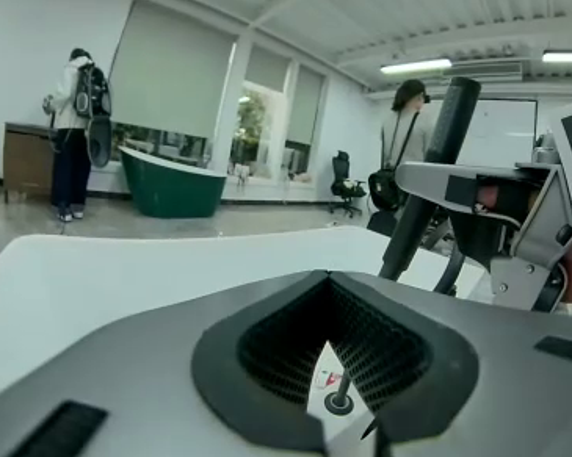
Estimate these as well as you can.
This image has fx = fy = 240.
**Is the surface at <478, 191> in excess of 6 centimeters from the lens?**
yes

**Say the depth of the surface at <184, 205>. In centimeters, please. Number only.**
264.5

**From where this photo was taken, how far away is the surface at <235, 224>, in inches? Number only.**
114.2

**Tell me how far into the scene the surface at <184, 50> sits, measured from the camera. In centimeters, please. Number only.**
253.7

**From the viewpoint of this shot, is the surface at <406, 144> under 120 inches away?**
yes

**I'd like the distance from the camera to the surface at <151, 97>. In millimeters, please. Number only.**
2636

